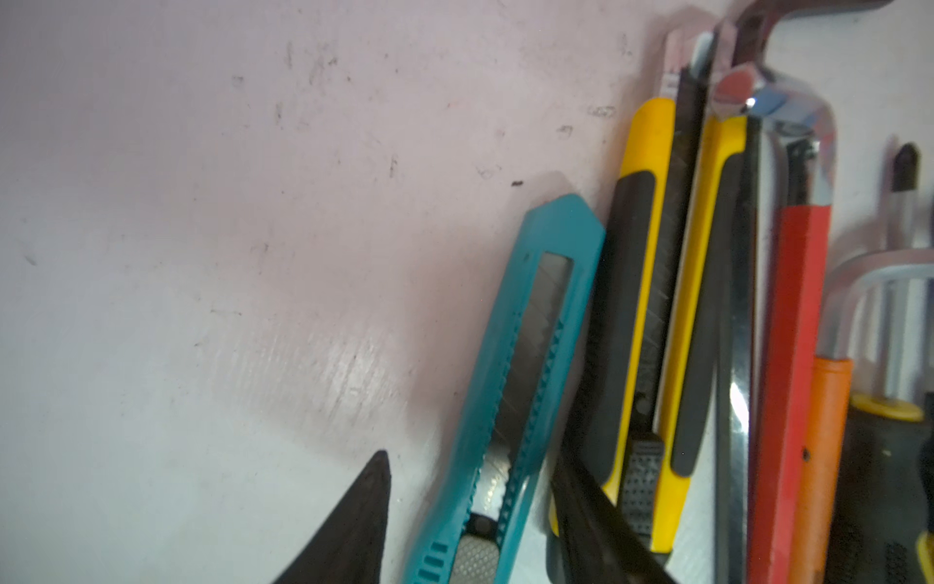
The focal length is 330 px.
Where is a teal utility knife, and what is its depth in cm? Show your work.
Location: (465, 548)
Endpoints: (470, 382), (557, 411)
Size in pixels = sqrt((557 - 470)^2 + (411 - 382)^2) = 92 px
Physical size: about 2.7 cm
Distance = focal length * physical size / size in pixels = 330 * 2.7 / 92 = 9.7 cm
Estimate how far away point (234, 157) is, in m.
0.097
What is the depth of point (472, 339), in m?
0.107
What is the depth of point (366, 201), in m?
0.100
